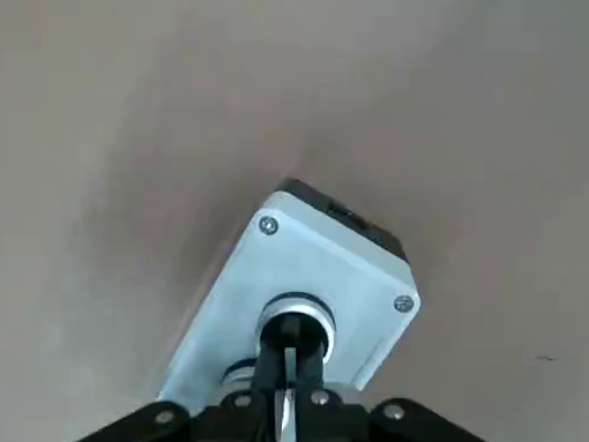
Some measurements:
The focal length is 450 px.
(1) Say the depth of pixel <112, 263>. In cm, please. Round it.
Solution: Estimated at 25 cm.
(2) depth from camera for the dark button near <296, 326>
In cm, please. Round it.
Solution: Looks like 16 cm.
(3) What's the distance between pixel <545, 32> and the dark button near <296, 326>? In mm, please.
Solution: The distance is about 171 mm.
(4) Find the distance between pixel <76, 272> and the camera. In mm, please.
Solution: Estimated at 249 mm.
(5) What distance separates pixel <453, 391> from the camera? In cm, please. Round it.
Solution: Roughly 25 cm.
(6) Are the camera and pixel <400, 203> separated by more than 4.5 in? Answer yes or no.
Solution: Yes
